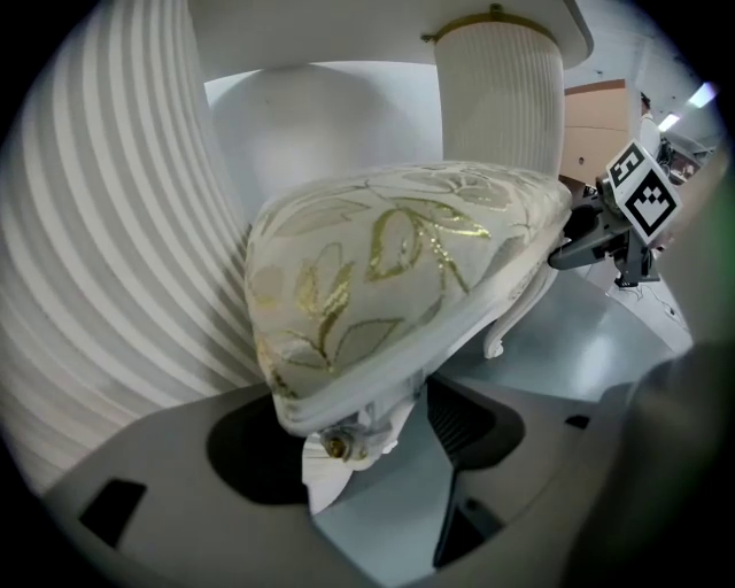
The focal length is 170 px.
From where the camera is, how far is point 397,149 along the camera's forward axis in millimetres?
396

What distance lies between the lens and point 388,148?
0.40m

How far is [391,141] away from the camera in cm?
38.3

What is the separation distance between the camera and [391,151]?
403 millimetres

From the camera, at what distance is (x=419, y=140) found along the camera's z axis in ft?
1.19
